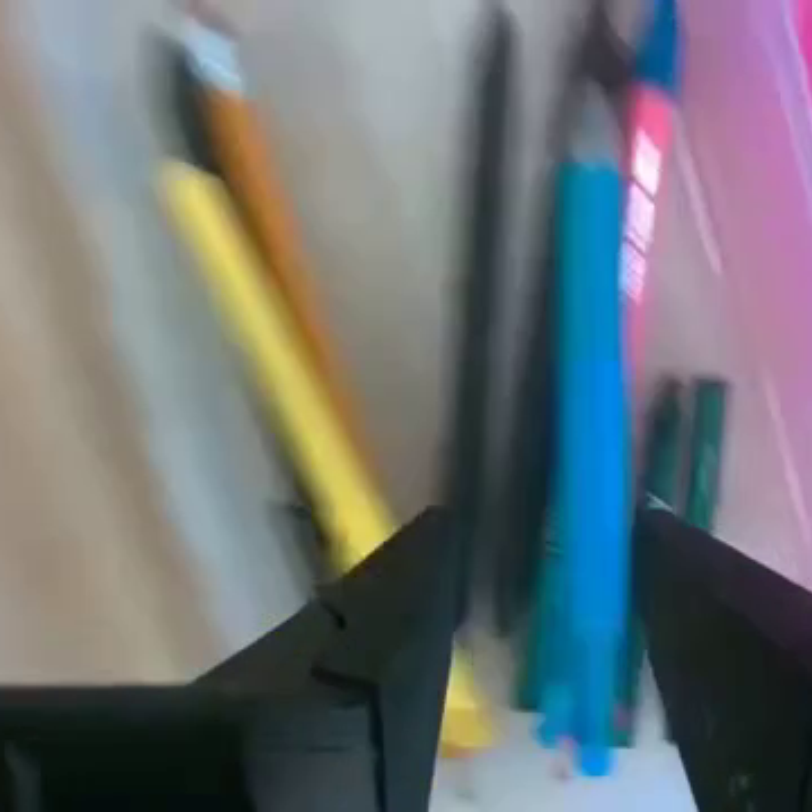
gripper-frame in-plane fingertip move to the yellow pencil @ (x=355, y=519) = Left by 3.6 cm and down by 2.0 cm
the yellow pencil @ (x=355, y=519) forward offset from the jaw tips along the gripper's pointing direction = 4.2 cm
